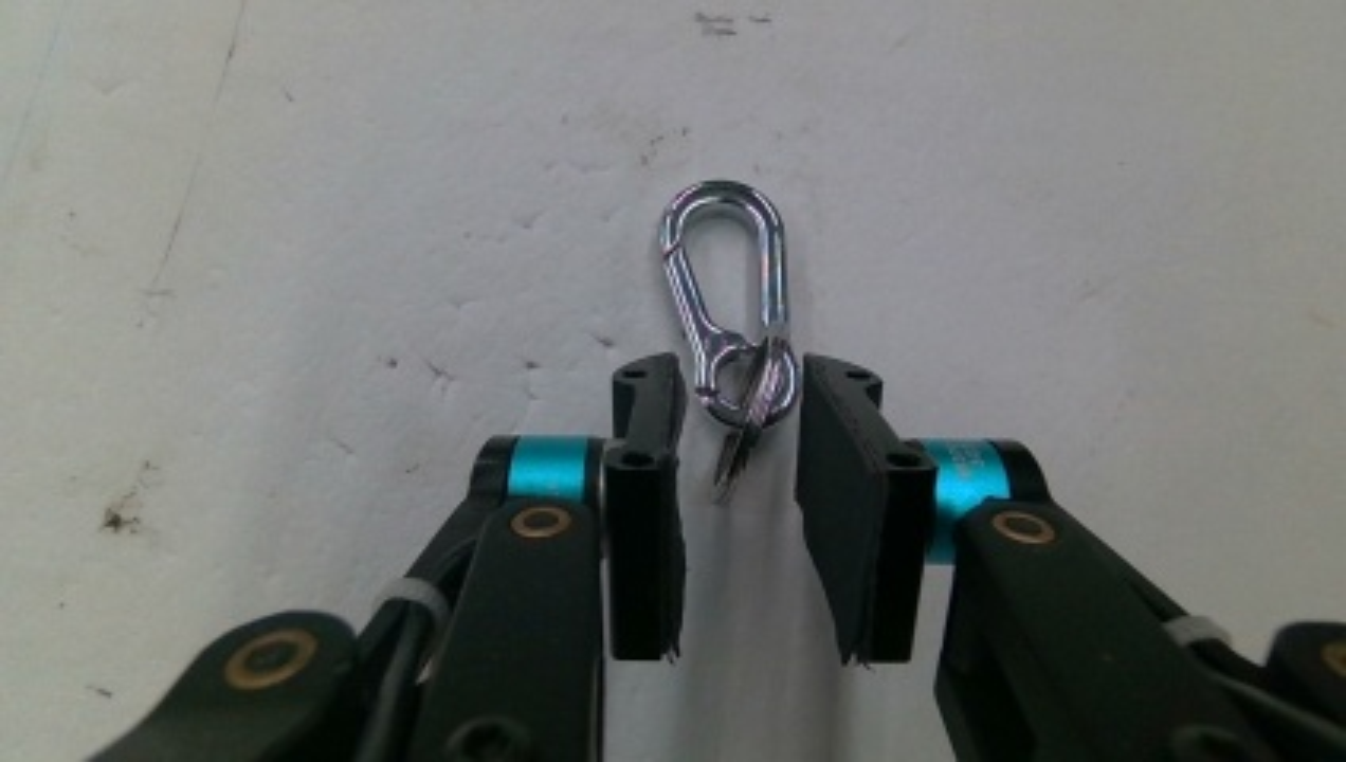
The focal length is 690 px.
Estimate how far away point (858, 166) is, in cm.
13.9
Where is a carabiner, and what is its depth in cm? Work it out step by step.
Position in the image: (722, 198)
Edge pixels: (717, 181), (736, 428)
Size in the image = √((736 - 717)² + (428 - 181)²) = 248 px
True size ≈ 4.9 cm
Distance from the camera = focal length · true size / size in the image = 690 · 4.9 / 248 = 13.6 cm
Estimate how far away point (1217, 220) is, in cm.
13.8
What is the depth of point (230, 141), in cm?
13.9
